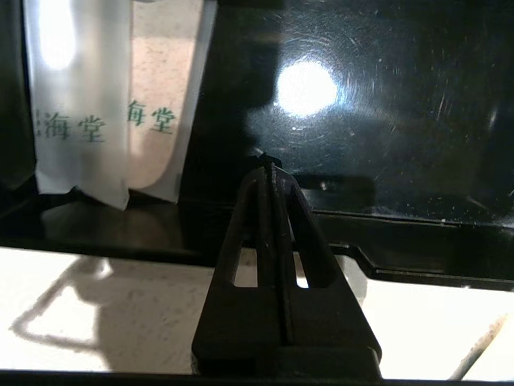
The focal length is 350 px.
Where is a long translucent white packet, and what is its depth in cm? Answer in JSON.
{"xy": [77, 28], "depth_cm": 14.9}
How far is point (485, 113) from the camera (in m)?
0.158
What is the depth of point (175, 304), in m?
0.177
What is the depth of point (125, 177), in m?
0.174
